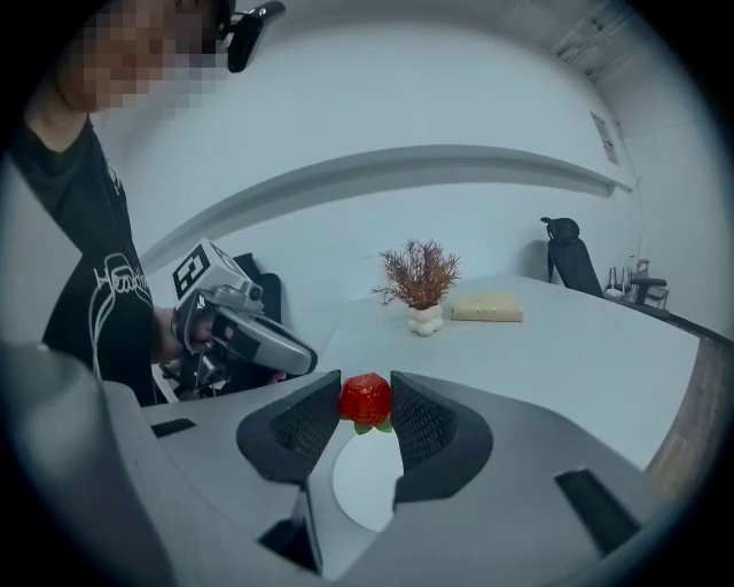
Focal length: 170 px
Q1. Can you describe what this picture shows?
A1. A gripper holds a red strawberry above a white table with a small potted plant and a pale yellow block, while a person in a dark shirt holds another device on the left.

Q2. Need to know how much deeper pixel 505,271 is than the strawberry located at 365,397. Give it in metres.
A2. 0.817 m

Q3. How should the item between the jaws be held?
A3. Gently, without squeezing hard.

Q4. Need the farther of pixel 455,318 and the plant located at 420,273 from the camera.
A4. pixel 455,318

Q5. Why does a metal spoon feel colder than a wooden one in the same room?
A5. Metal conducts heat away from your hand faster than wood does.

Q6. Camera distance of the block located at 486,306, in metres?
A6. 0.459 m

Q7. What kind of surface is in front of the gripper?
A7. A smooth white tabletop.

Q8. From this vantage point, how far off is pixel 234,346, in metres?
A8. 0.128 m

